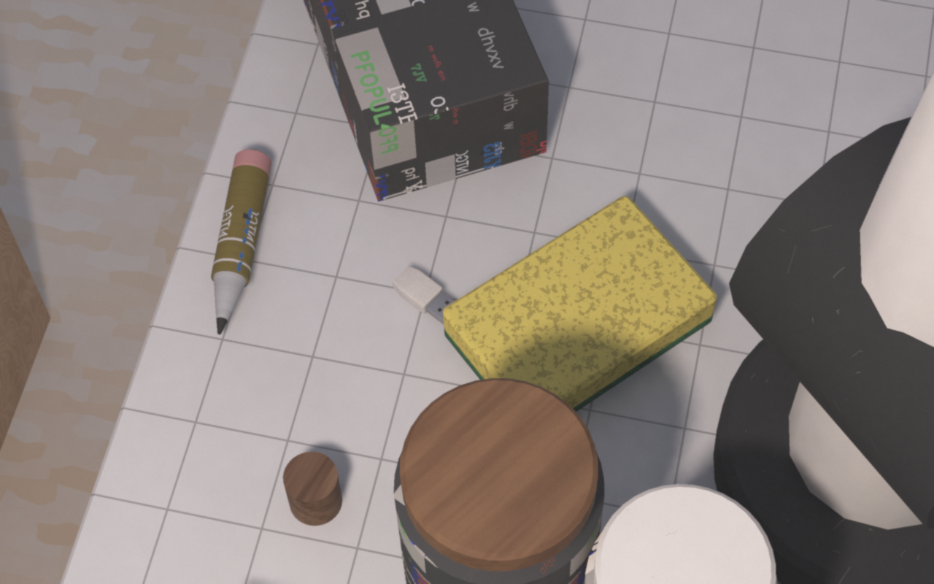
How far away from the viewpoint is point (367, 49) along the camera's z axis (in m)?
0.89

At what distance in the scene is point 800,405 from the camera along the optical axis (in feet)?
2.57

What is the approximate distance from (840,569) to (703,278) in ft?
0.57

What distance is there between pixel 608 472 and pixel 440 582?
164 millimetres

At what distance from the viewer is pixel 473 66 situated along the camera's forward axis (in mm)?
880

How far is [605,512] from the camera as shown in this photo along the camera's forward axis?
2.736 feet

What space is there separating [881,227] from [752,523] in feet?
0.40

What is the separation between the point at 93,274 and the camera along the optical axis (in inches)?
65.11

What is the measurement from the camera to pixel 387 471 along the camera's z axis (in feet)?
2.77

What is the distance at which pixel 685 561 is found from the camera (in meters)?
0.68

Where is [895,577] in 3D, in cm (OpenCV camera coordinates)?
(18.3, 12.2, 77.9)

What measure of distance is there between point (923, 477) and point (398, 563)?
257 mm

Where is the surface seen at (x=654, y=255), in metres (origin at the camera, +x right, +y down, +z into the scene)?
(0.089, -0.018, 0.872)

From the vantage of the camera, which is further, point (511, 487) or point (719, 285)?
point (719, 285)

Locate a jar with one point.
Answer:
(498, 488)

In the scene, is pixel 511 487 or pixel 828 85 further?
pixel 828 85

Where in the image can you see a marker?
(239,231)

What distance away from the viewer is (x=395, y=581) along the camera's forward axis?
81.9 cm

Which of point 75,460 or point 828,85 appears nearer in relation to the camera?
point 828,85
